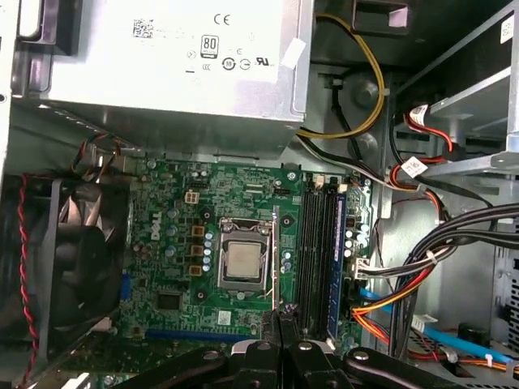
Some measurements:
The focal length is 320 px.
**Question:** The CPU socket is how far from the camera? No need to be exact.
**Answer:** 30 centimeters

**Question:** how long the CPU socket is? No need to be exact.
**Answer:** 7 centimeters

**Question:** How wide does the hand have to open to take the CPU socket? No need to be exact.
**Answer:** 5 centimeters

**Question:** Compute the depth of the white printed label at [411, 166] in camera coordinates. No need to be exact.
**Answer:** 24 centimeters

